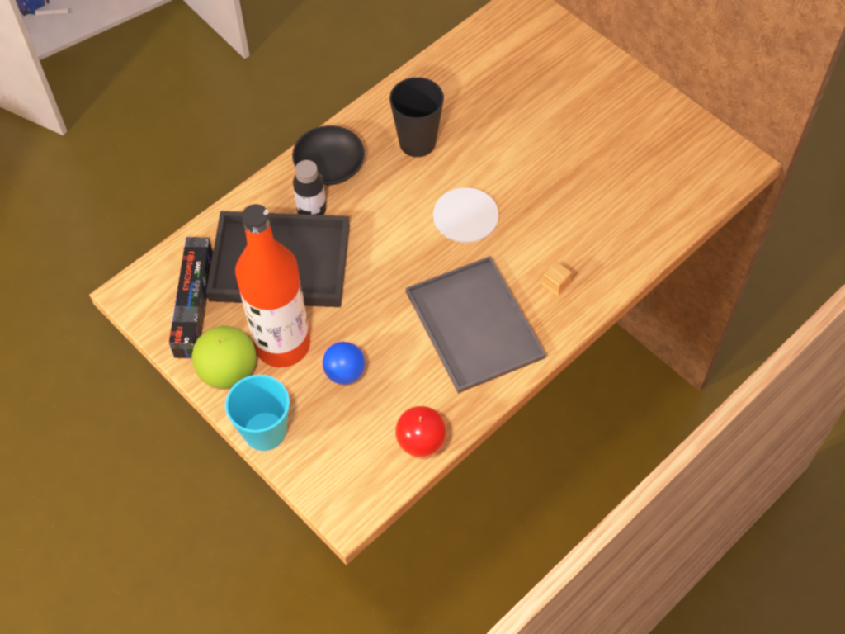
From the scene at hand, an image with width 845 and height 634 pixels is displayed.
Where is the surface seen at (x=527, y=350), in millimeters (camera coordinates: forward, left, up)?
(1690, -141, -45)

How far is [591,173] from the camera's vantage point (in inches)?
72.54

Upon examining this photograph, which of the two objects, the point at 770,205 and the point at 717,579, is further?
the point at 717,579

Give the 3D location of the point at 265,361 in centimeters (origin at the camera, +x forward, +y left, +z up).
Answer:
(168.0, 21.0, -5.9)

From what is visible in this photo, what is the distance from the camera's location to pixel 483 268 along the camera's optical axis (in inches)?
69.17

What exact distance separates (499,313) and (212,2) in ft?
4.771

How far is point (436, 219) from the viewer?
1.799 m

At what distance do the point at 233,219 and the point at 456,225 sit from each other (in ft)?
1.041

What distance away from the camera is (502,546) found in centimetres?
230.3

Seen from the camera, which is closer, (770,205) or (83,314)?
(770,205)

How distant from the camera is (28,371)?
8.185 feet

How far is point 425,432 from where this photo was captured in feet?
5.151

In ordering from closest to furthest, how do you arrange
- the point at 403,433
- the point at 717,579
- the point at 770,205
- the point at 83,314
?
the point at 403,433 → the point at 770,205 → the point at 717,579 → the point at 83,314

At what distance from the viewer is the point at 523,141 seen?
6.147 feet

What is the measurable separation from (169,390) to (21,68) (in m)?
0.764

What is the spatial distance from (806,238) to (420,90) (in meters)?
1.162

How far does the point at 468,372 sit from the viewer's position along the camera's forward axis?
5.492ft
